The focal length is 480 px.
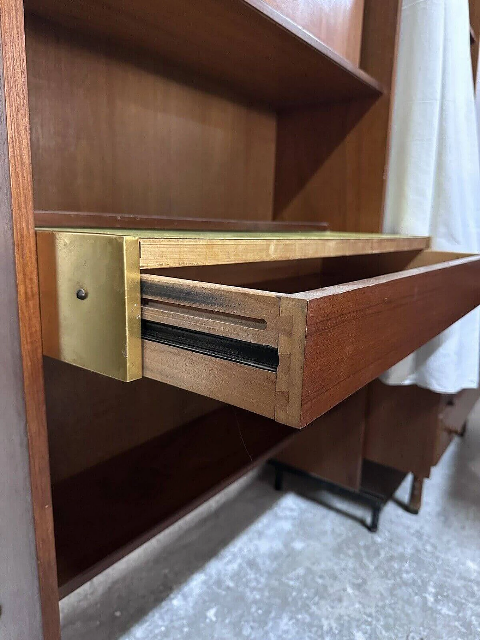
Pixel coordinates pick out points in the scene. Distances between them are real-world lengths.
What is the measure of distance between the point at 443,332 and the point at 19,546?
3.51 feet

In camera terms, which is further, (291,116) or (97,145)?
(291,116)

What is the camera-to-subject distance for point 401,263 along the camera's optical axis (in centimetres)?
124

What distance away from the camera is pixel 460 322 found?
1.28 meters

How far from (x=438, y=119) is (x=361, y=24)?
1.04ft

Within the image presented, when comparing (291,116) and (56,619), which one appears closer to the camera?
(56,619)

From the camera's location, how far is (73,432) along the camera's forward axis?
37.8 inches

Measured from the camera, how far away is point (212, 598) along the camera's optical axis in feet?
3.66

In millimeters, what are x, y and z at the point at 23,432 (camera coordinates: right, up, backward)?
(-252, -130, -560)

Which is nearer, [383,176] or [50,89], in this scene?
[50,89]

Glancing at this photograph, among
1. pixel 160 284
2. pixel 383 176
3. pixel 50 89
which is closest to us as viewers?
pixel 160 284

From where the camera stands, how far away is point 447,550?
1302mm

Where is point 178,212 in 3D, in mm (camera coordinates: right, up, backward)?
(-141, 246, -1105)

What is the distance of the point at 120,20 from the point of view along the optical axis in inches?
31.7

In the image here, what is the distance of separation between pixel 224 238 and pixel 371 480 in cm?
129

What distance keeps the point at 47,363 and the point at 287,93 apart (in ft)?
2.93

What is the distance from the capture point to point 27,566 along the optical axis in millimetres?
593

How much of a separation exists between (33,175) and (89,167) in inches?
4.7

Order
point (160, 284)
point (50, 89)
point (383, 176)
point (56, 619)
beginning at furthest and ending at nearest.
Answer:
point (383, 176)
point (50, 89)
point (56, 619)
point (160, 284)

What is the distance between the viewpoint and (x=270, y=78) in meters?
1.12

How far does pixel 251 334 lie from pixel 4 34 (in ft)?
1.28

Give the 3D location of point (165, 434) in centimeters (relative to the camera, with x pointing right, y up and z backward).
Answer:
(-18, -28, -118)

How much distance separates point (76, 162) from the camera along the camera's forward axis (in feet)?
2.86
